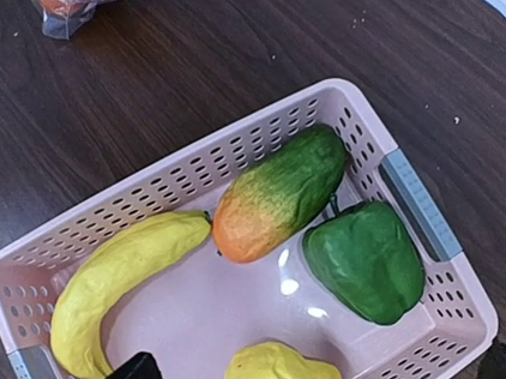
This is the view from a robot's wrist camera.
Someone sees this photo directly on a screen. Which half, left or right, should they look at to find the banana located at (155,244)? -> left
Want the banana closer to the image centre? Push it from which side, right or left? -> left
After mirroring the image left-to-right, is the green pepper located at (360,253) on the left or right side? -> left
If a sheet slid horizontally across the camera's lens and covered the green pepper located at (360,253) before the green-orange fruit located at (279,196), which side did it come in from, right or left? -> right
